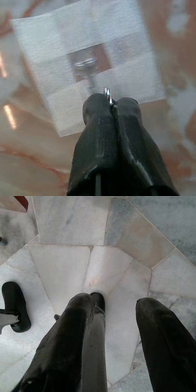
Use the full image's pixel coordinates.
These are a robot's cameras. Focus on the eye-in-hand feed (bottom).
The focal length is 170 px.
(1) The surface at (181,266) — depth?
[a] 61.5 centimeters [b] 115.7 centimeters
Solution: [a] 61.5 centimeters
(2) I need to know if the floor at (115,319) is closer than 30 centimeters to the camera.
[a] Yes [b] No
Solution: [b] No
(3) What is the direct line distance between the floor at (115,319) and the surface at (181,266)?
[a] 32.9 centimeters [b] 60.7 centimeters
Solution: [a] 32.9 centimeters
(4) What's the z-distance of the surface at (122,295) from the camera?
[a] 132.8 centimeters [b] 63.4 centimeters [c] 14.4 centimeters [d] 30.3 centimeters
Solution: [b] 63.4 centimeters
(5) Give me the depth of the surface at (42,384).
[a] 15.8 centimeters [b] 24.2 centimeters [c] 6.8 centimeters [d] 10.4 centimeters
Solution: [c] 6.8 centimeters
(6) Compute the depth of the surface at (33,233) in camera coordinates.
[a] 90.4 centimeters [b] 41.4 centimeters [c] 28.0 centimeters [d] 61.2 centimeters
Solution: [d] 61.2 centimeters
